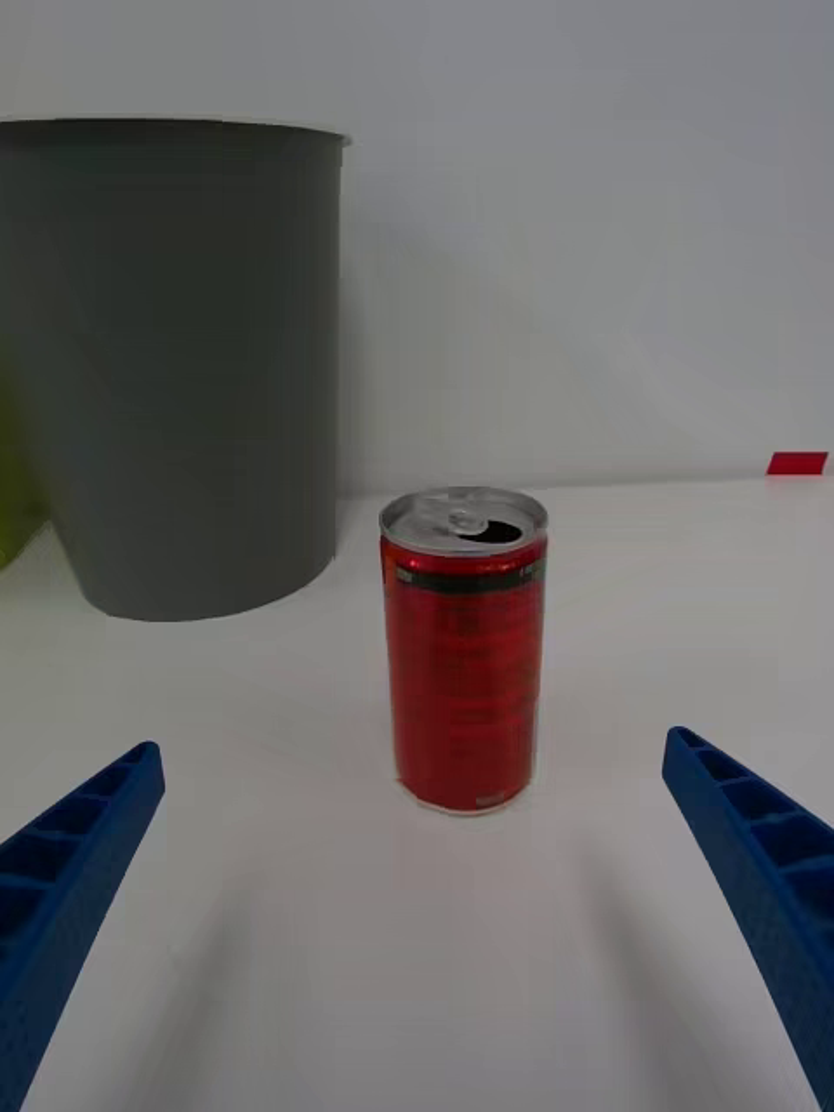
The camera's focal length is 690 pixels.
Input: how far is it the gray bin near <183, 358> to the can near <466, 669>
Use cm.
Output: The gray bin near <183, 358> and the can near <466, 669> are 19.2 centimeters apart.
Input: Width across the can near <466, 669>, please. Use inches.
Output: From the image, the width of the can near <466, 669> is estimated at 1.9 inches.
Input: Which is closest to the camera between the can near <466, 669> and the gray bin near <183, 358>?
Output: Between the gray bin near <183, 358> and the can near <466, 669>, the nearer to the camera turns out to be the can.
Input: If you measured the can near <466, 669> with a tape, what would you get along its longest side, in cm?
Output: The estimate for the length of the can near <466, 669> is 11.0 centimeters.
